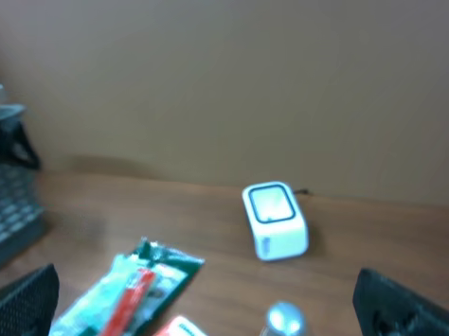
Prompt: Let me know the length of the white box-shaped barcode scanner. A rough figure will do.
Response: 0.14 m

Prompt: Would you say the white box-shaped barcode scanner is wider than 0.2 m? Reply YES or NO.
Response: NO

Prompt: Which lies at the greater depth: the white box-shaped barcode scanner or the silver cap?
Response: the white box-shaped barcode scanner

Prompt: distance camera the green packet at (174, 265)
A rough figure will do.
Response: 0.54 m

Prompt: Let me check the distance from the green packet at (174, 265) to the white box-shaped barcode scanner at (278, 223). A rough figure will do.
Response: 0.19 m

